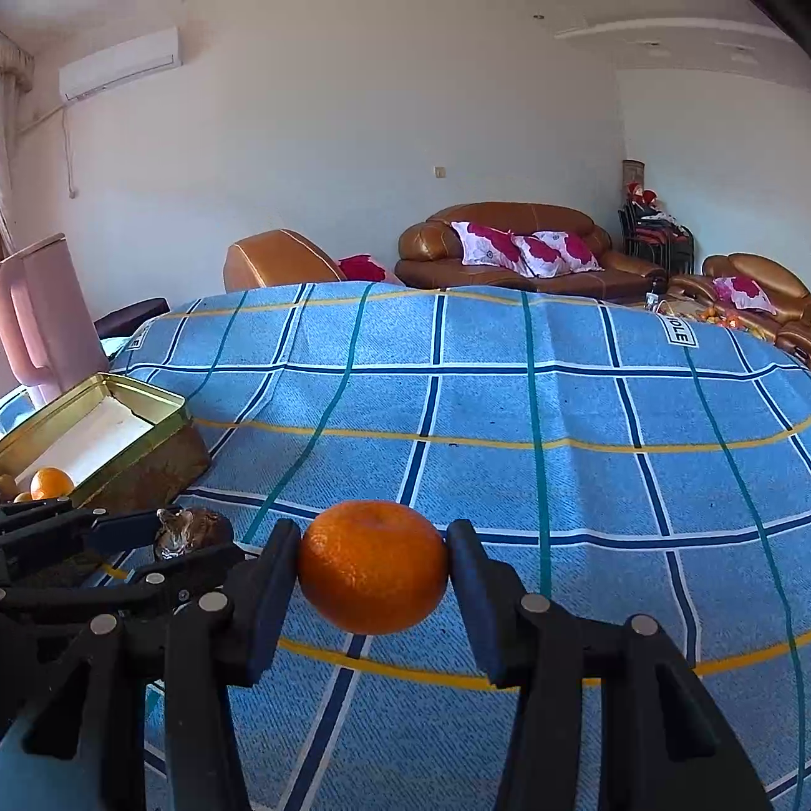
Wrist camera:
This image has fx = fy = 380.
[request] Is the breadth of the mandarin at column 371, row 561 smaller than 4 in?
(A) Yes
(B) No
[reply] A
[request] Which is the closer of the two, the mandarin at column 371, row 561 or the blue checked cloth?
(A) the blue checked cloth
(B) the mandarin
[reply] B
